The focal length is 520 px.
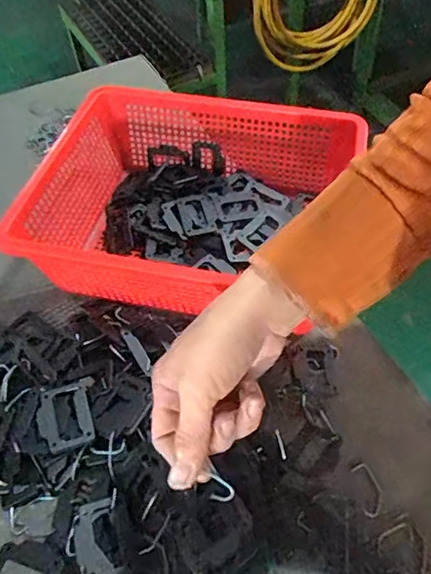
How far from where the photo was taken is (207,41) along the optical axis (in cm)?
141.0

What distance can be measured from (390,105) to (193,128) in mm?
1655

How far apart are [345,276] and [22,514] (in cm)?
30.1

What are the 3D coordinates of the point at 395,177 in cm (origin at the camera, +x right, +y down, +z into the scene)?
(10.5, -6.4, 29.2)

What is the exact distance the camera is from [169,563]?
377 mm

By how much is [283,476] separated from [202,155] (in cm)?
35.3

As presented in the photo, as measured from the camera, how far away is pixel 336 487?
0.404 meters

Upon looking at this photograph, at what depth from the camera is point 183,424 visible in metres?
0.295

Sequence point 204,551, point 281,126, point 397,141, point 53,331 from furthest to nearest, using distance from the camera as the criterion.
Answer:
point 281,126
point 53,331
point 204,551
point 397,141

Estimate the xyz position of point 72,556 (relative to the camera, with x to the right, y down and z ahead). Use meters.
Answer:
(-0.100, 0.189, 0.385)

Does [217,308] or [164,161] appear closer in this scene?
[217,308]

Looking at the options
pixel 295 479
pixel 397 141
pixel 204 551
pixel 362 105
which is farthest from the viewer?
pixel 362 105

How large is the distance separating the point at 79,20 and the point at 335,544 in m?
1.428

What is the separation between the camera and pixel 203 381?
0.290 meters

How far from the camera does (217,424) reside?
0.304 metres

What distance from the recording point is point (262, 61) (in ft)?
5.093

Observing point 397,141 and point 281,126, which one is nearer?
point 397,141

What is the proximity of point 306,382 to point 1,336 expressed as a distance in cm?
27.6

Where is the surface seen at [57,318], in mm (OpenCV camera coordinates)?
(-148, 28, 497)

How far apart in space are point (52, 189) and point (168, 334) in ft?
0.598

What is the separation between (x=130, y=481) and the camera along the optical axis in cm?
40.0

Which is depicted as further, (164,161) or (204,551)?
(164,161)

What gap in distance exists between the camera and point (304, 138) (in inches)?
21.32
